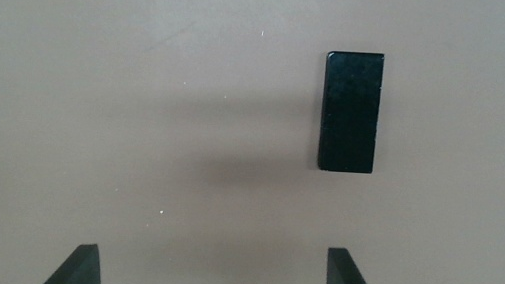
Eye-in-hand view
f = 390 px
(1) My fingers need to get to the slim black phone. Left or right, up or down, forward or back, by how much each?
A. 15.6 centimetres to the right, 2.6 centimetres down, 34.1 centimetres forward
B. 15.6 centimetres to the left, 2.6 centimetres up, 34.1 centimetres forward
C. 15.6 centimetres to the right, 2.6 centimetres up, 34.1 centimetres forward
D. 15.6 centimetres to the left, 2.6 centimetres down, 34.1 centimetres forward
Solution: C
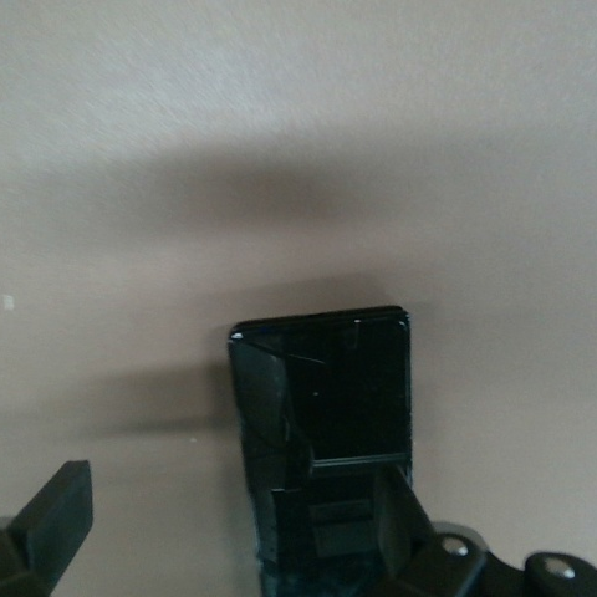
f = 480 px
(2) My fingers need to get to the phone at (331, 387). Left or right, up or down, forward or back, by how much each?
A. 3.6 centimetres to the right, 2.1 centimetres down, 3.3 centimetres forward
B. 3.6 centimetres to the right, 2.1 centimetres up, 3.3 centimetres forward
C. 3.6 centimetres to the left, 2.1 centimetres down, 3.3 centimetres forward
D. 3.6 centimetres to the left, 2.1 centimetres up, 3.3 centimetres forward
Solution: B
